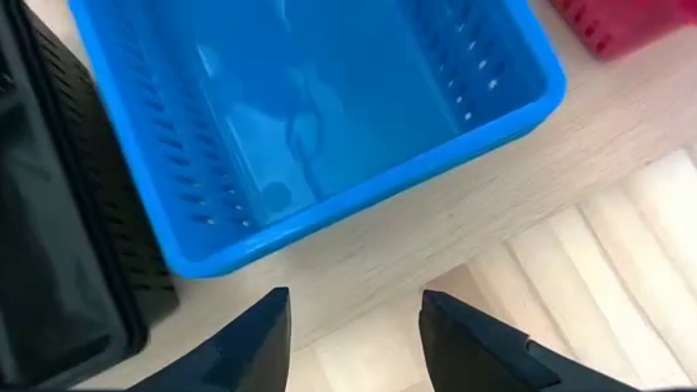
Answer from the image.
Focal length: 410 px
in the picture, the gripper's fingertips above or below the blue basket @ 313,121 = Below.
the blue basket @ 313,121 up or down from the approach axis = Up.
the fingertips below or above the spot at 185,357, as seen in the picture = Above.
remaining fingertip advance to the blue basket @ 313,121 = 10 cm.
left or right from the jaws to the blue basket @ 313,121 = Left.
